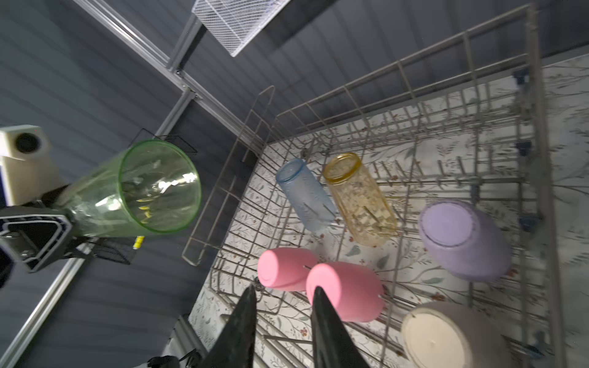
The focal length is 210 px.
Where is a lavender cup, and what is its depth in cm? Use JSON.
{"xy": [461, 235], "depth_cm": 19.9}
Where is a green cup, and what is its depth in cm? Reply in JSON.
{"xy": [160, 185], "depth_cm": 22.5}
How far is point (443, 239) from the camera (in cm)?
20.8
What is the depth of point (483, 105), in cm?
38.4
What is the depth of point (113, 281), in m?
0.654
